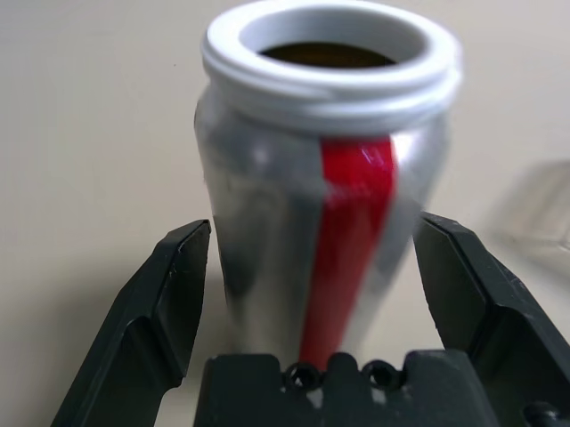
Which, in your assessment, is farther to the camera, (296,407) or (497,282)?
(497,282)

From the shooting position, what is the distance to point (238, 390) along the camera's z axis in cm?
6.0

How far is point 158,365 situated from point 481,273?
0.266ft

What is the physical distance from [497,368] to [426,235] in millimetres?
44

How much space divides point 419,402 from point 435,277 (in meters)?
0.06

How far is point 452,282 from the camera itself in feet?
0.32

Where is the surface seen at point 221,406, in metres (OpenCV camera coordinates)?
(-0.012, 0.032, 0.058)

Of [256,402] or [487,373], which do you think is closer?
[256,402]

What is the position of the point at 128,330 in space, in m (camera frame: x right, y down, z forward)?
(-0.033, 0.024, 0.069)

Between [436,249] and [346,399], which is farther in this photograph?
[436,249]

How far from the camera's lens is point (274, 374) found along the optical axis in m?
0.06

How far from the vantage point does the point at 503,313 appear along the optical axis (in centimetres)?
7.9

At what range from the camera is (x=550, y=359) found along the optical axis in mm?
67

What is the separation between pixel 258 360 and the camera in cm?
6.5

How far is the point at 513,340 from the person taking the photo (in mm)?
78

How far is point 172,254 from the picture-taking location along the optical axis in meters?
0.09

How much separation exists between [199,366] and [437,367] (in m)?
0.10

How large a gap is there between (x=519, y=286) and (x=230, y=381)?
0.233 ft

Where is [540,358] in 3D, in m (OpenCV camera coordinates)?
(0.050, 0.029, 0.070)

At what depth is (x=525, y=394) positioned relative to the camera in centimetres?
7.2

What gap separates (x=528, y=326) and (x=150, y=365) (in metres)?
0.08
